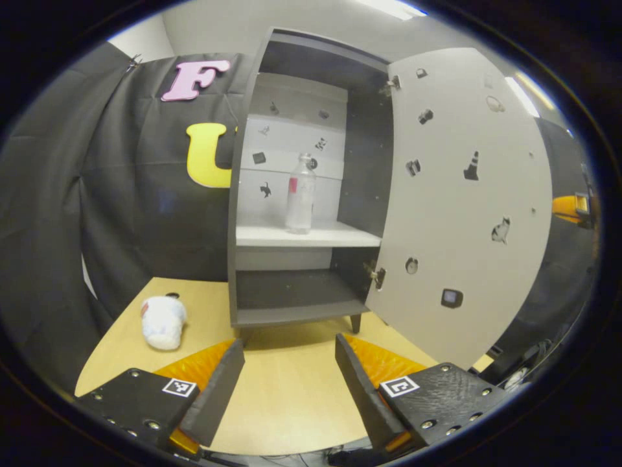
Does the camera see point (206, 264) at a greater distance than point (306, 149)?
=> yes
What's the camera depth reading for point (187, 245)? Round it. Reply in plain English.
=> Its depth is about 82 centimetres.
Compare the depth of point (214, 139) and point (232, 251). Which is farther? Reply in plain English.
=> I'd go with point (214, 139).
Is point (431, 335) more remote from the camera than point (314, 370)?
=> no
what is distance between point (187, 245) and point (431, 335)
Round it. Reply in plain English.
=> Around 98 centimetres, point to point.
Find the real distance, not the image one, between point (232, 251) and point (314, 370). Round it. Reply in plain English.
=> Around 43 centimetres.
Find the real distance, not the image one, between point (214, 139) and point (306, 149). Round it. Reply in plain English.
=> Just about 43 centimetres.
